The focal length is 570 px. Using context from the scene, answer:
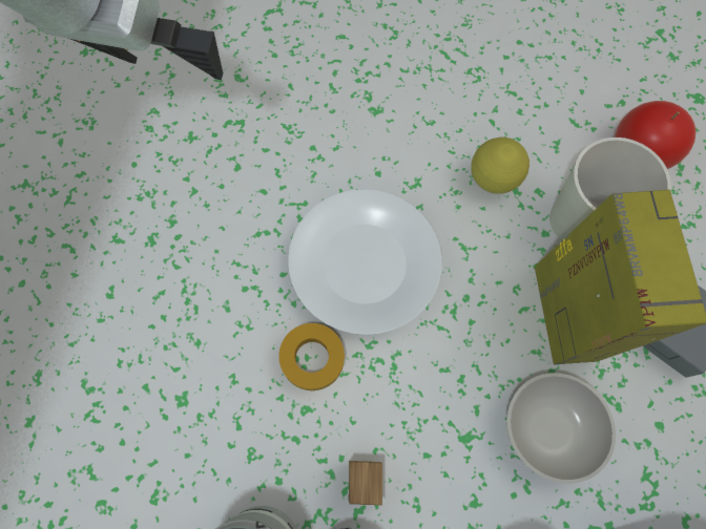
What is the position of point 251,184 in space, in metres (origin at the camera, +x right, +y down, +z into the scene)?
(-0.109, -0.086, 0.605)

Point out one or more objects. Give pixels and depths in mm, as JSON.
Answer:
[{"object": "plate", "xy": [365, 261], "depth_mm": 577}, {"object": "box", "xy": [619, 280], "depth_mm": 422}, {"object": "block", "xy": [365, 483], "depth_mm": 476}]

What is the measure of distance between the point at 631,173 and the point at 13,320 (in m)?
0.617

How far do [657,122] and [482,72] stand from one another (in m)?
0.189

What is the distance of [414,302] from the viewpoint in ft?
1.818

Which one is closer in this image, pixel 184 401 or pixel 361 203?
pixel 184 401

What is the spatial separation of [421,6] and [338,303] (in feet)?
1.253

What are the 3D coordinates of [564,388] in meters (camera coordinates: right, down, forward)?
(0.193, 0.114, 0.534)

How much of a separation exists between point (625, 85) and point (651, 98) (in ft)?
0.102

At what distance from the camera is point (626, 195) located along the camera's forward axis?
42.2 cm

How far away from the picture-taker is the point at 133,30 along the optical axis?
28.5 cm

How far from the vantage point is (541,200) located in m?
0.608

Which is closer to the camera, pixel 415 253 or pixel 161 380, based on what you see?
pixel 161 380

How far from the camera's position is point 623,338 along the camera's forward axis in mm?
432

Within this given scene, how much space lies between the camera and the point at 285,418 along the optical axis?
20.85 inches

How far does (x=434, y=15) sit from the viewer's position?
26.84 inches

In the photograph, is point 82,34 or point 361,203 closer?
point 82,34

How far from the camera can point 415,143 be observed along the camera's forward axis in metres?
0.626
